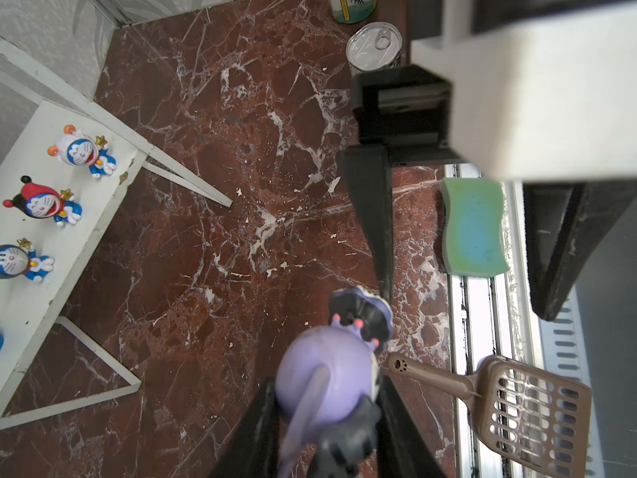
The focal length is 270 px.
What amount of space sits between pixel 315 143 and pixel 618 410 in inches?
18.08

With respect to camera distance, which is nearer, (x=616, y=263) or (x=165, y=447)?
(x=616, y=263)

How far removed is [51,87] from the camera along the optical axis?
0.214 metres

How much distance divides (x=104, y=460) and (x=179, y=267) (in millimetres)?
269

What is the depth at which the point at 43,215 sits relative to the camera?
26.2 centimetres

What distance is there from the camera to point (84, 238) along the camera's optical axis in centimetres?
27.7

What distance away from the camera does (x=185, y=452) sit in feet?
1.204

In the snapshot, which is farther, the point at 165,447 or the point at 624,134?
the point at 165,447

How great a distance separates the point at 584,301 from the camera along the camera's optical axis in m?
0.282

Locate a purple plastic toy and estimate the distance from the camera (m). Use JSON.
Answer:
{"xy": [322, 382], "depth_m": 0.073}

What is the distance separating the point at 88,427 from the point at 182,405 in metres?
0.166

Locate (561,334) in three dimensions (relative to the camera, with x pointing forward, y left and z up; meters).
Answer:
(0.281, -0.265, -0.097)

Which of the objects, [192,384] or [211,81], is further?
[211,81]

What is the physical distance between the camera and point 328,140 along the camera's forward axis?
0.420m

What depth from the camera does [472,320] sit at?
1.012ft

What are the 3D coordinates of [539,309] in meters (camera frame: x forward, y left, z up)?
(0.121, -0.104, -0.031)

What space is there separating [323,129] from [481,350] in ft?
1.173

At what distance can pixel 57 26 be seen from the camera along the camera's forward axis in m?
0.586
